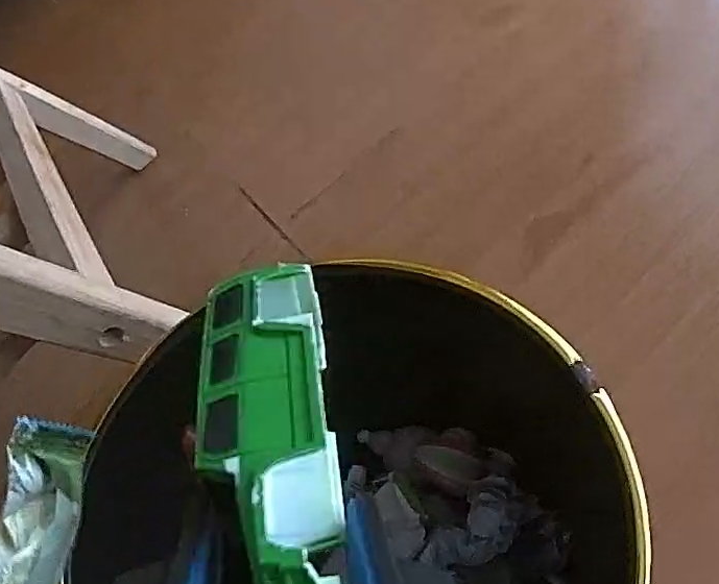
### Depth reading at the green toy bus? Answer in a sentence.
The z-distance from the camera to the green toy bus is 4.2 inches.

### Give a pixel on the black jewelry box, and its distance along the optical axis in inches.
The camera can't see the black jewelry box from here.

